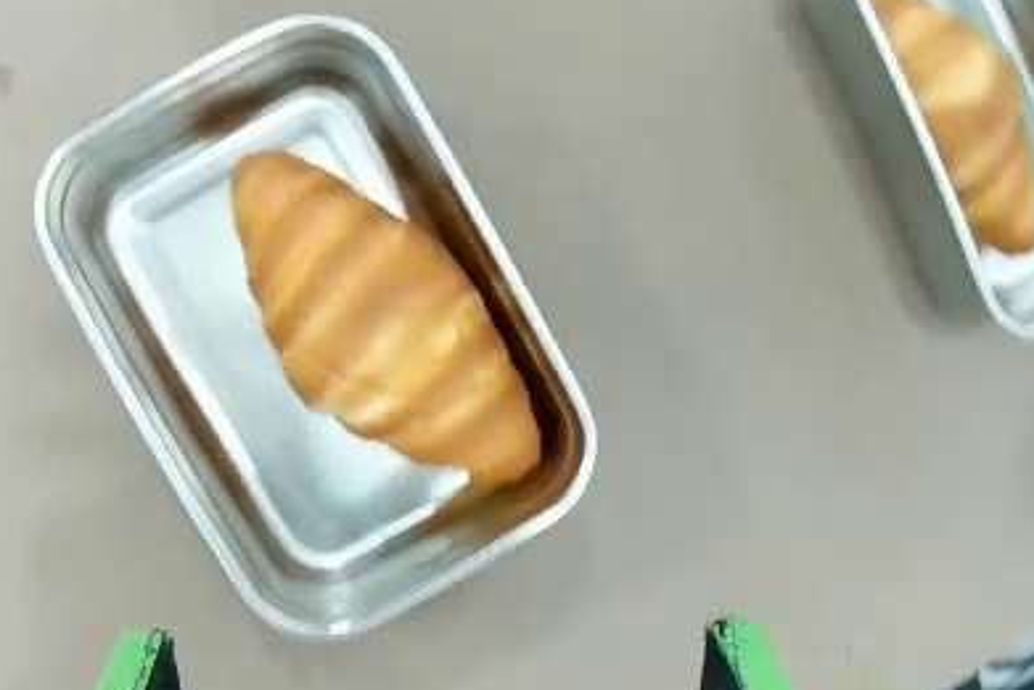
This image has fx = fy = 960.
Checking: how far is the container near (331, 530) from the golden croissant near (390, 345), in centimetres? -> About 8.7 centimetres.
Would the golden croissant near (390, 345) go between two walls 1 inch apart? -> No
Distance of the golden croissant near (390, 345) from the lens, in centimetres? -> The golden croissant near (390, 345) sits about 30.7 centimetres away.
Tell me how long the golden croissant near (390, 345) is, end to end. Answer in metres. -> I'd put the golden croissant near (390, 345) at 0.116 metres.
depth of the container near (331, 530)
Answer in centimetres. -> It's about 35.7 centimetres away.
